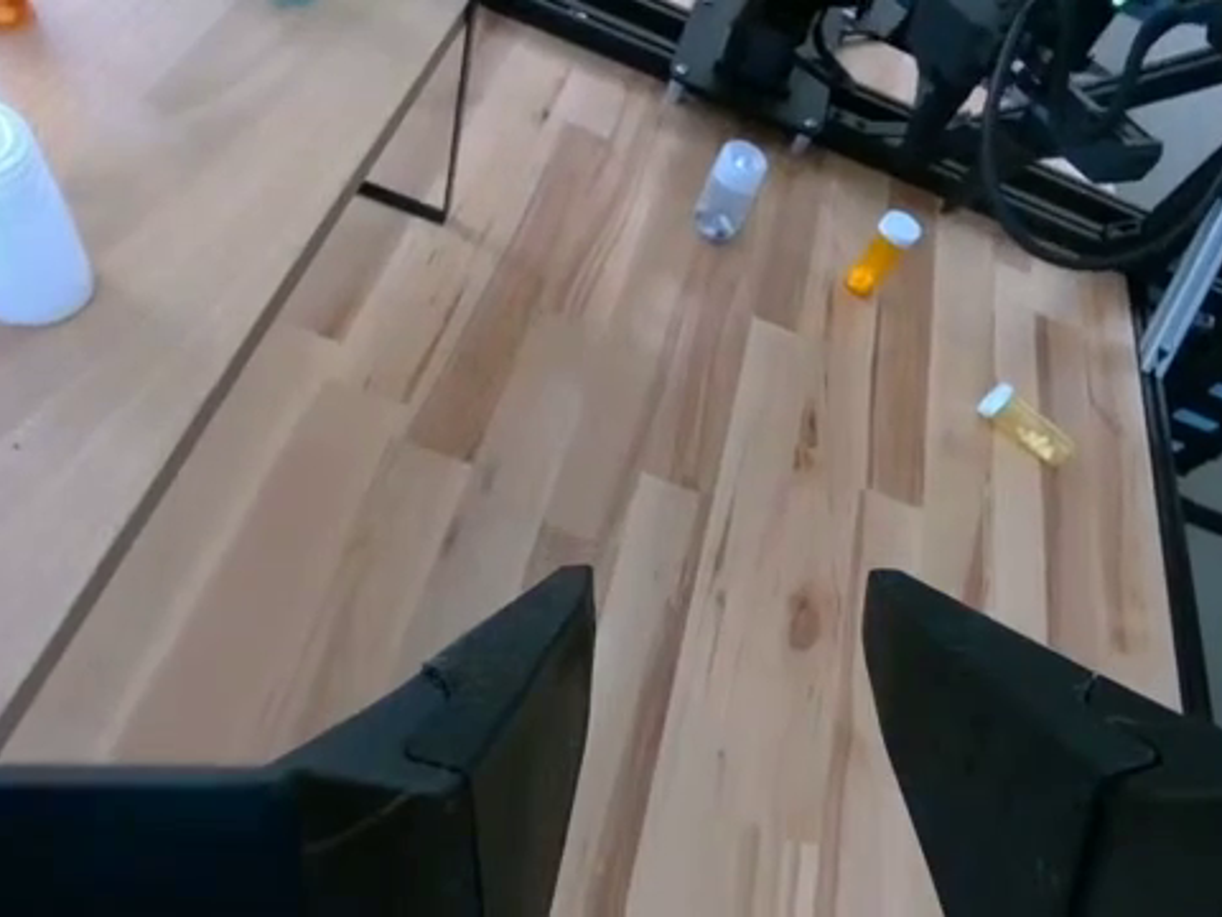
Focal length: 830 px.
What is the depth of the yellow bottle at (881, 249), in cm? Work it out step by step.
True size ~ 6.4 cm
Edges: (848, 289), (911, 215)
Size in the image = sqrt((911 - 848)**2 + (289 - 215)**2) = 97 px
Distance from the camera = focal length * true size / size in the image = 830 * 6.4 / 97 = 54.8 cm
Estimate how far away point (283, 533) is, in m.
0.392
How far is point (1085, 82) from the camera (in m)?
0.450
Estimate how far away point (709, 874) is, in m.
0.376
